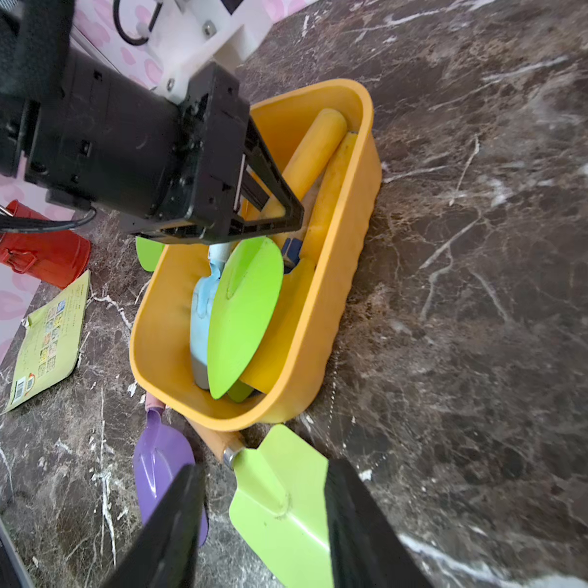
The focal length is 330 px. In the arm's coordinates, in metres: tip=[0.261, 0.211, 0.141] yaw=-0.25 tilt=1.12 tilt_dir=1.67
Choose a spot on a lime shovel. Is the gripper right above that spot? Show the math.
Lime shovel: pixel (279, 488)
Where the gripper would land: (390, 496)
Error right in the picture ~ -0.065 m
Error up in the picture ~ 0.004 m
Picture right, in the arm's axes = (cos(yaw), sin(yaw)) = (cos(-0.25), sin(-0.25)) = (0.969, -0.247)
Picture up, in the arm's axes = (-sin(yaw), cos(yaw)) = (0.247, 0.969)
Move = error right * picture right + error up * picture up = -0.065 * (0.969, -0.247) + 0.004 * (0.247, 0.969) = (-0.062, 0.020) m
New position = tip + move = (0.261, 0.211) + (-0.062, 0.020) = (0.199, 0.231) m
Distance to move = sqrt((-0.062)**2 + 0.020**2) = 0.065 m
Lined up (within 0.02 m)? 0.065 >= 0.02, so no
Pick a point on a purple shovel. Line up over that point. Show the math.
Purple shovel: pixel (160, 468)
Where the gripper would land: (390, 496)
Error right in the picture ~ -0.168 m
Error up in the picture ~ 0.018 m
Picture right, in the arm's axes = (cos(yaw), sin(yaw)) = (cos(-0.25), sin(-0.25)) = (0.969, -0.247)
Picture up, in the arm's axes = (-sin(yaw), cos(yaw)) = (0.247, 0.969)
Move = error right * picture right + error up * picture up = -0.168 * (0.969, -0.247) + 0.018 * (0.247, 0.969) = (-0.158, 0.059) m
New position = tip + move = (0.261, 0.211) + (-0.158, 0.059) = (0.103, 0.270) m
Distance to move = sqrt((-0.158)**2 + 0.059**2) = 0.169 m
Lined up already (within 0.02 m)? 0.169 >= 0.02, so no
